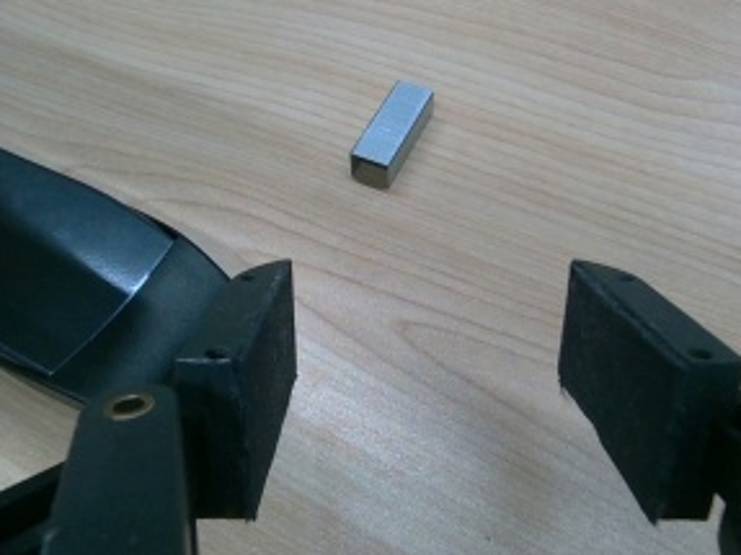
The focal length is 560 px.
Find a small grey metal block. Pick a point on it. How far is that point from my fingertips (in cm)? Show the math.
Where the fingertips would meet: pixel (425, 298), depth: about 11.2 cm
Small grey metal block: pixel (383, 145), depth: about 16.5 cm
Ahead = object depth - fingertip depth = 16.5 - 11.2 = 5.3 cm
Right of the fingertips: about -0.8 cm
Down from the fingertips: about -4.2 cm
Straight-line distance = sqrt(ahead^2 + right^2 + down^2) = sqrt(5.3^2 + (-0.8)^2 + (-4.2)^2) = 6.8 cm
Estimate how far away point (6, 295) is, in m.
0.14
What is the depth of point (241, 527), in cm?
12.0
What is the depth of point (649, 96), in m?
0.19
